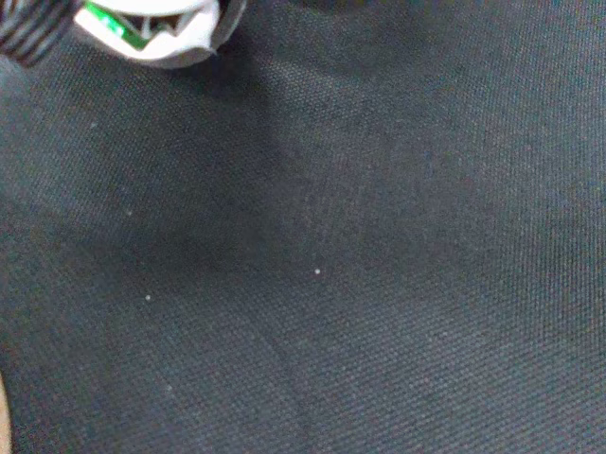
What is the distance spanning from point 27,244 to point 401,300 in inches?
2.45

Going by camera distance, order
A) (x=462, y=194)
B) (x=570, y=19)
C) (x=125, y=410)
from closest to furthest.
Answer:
(x=125, y=410), (x=462, y=194), (x=570, y=19)

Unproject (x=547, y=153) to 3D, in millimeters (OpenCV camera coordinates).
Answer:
(46, -14, 111)

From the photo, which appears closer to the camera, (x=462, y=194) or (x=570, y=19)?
(x=462, y=194)

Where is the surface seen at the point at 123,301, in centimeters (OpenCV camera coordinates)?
(-2.9, 1.2, 9.3)

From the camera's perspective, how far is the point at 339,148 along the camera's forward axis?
0.357 feet

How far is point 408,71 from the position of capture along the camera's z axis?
4.66 inches

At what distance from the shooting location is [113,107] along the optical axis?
11.0cm

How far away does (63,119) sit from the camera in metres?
0.108

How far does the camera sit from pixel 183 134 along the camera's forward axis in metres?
0.108

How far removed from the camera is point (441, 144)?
0.362 ft

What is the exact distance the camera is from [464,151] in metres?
0.110

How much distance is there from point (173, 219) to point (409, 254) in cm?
4.1

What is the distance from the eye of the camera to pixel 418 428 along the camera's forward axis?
86 mm

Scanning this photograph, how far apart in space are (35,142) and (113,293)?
1.34 inches

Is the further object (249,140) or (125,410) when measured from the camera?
(249,140)

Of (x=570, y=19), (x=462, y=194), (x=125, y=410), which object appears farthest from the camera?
(x=570, y=19)

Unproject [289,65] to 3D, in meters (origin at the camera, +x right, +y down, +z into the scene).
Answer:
(-0.003, -0.033, 0.117)

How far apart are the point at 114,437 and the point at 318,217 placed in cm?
4.7

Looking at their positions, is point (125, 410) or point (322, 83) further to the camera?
point (322, 83)

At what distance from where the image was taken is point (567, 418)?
3.47 inches

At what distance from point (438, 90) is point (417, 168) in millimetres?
20
